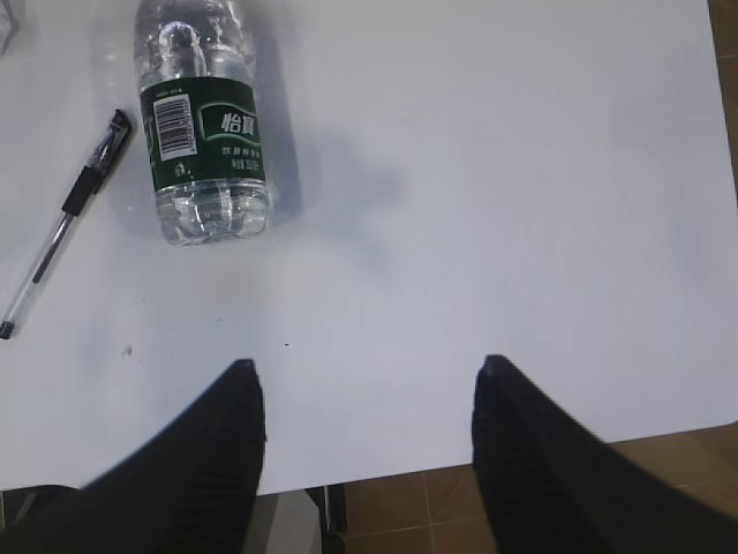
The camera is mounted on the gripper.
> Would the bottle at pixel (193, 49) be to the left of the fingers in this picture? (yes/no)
yes
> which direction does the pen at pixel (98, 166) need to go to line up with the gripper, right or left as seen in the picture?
right
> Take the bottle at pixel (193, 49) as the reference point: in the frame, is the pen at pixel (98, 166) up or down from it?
down
